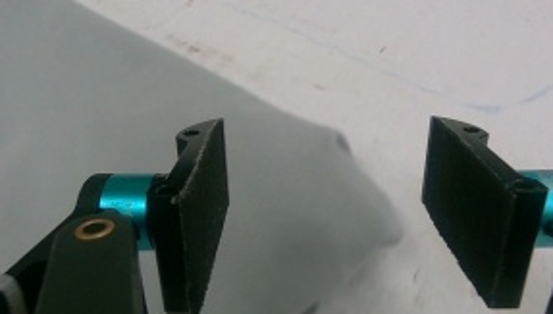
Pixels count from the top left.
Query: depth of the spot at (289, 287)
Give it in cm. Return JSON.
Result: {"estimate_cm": 15}
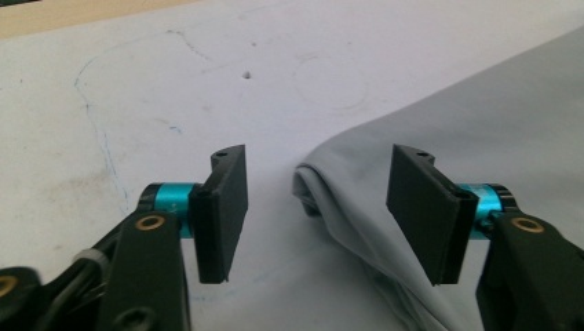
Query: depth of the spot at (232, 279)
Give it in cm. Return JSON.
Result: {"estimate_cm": 12}
